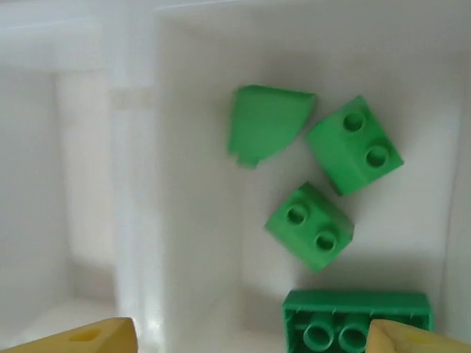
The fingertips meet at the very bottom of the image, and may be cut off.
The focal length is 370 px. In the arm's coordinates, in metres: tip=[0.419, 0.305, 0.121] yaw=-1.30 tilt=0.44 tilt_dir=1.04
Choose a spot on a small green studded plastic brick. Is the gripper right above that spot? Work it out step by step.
Small green studded plastic brick: pixel (308, 223)
Going straight down, the gripper lands at: (302, 259)
Gap right in the image: about 0.003 m
Gap up in the image: about 0.017 m
Image right, in the arm's axes = (cos(yaw), sin(yaw)) = (cos(-1.30), sin(-1.30)) = (0.267, -0.964)
Image up, in the arm's axes = (-sin(yaw), cos(yaw)) = (0.964, 0.267)
Move = gap right * image right + gap up * image up = 0.003 * (0.267, -0.964) + 0.017 * (0.964, 0.267) = (0.017, 0.002) m
New position = tip + move = (0.419, 0.305) + (0.017, 0.002) = (0.436, 0.307) m
Distance to move = sqrt(0.017^2 + 0.002^2) = 0.017 m
Lined up (within 0.02 m)? 0.017 < 0.02, so yes
